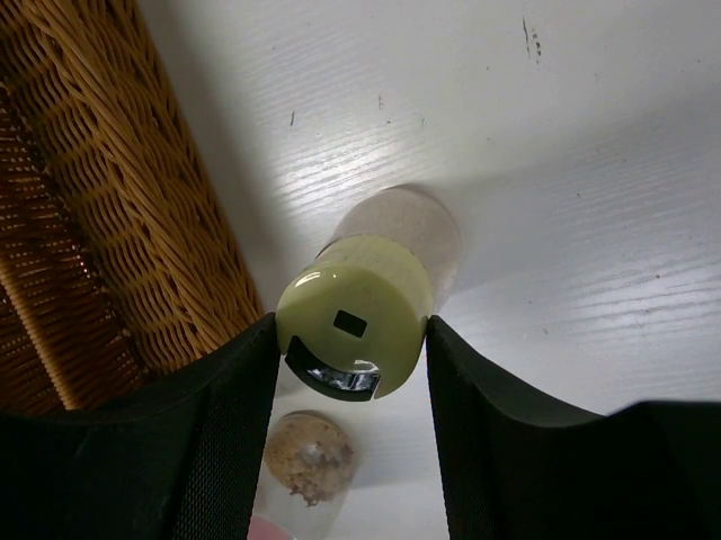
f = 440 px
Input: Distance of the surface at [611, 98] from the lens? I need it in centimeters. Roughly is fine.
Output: About 19 centimeters.
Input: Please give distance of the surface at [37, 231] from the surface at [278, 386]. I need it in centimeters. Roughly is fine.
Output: About 16 centimeters.
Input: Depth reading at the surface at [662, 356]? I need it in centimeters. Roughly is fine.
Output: About 21 centimeters.
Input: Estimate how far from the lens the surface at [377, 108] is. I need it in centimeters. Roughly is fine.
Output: About 21 centimeters.
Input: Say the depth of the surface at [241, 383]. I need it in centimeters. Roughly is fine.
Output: About 11 centimeters.
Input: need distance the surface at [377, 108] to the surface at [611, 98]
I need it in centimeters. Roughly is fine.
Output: About 10 centimeters.
